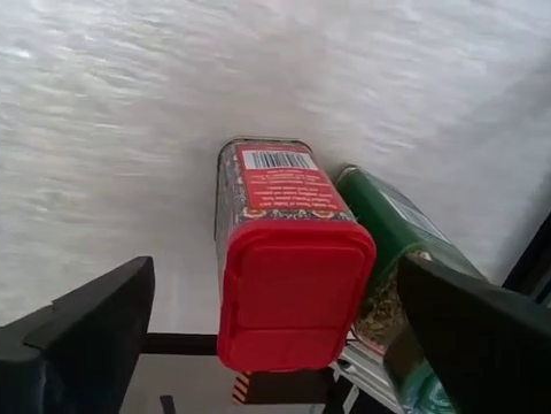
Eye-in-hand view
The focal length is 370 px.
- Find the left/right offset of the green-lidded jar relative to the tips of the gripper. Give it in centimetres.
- 3.7 cm to the right
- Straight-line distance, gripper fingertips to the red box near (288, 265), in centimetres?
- 0.7 cm
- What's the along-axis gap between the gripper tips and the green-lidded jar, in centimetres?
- 0.8 cm
